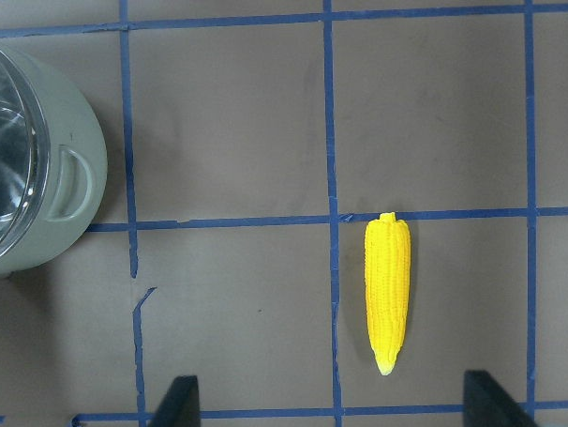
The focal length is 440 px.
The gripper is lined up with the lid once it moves 26.6 centimetres to the left and 15.2 centimetres up.
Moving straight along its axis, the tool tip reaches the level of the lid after 24.6 centimetres.
